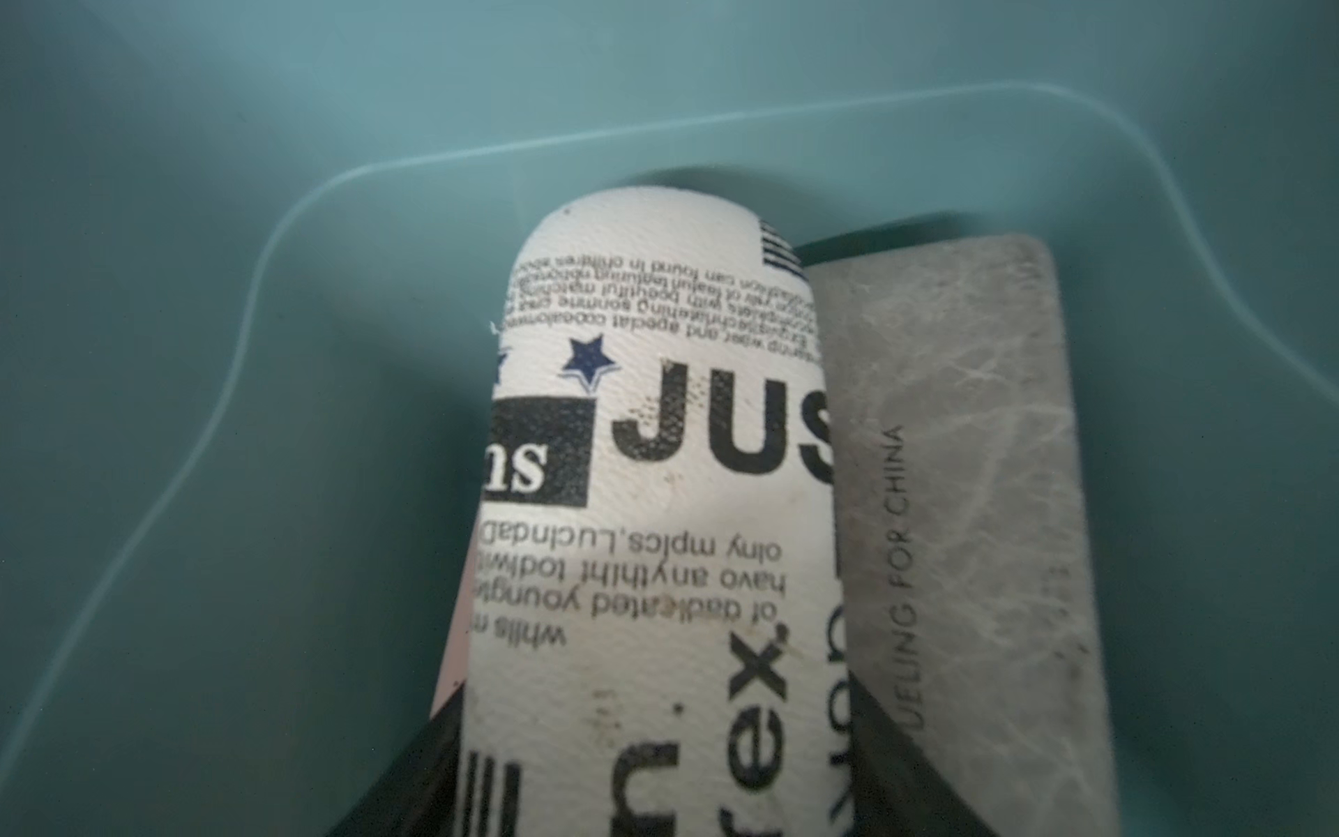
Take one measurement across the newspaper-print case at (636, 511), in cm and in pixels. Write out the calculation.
Actual size ≈ 5.4 cm
Edge pixels: (479, 511), (833, 511)
Apparent size = 833 − 479 = 354 px
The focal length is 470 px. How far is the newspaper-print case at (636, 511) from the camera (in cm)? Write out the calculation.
Depth = focal length × actual size / apparent size = 470 × 5.4 / 354 = 7.2 cm
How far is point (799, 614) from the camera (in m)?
0.068
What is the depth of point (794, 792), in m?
0.063
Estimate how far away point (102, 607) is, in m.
0.072
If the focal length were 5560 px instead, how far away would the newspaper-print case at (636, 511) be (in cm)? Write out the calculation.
Depth = focal length × actual size / apparent size = 5560 × 5.4 / 354 = 84.8 cm
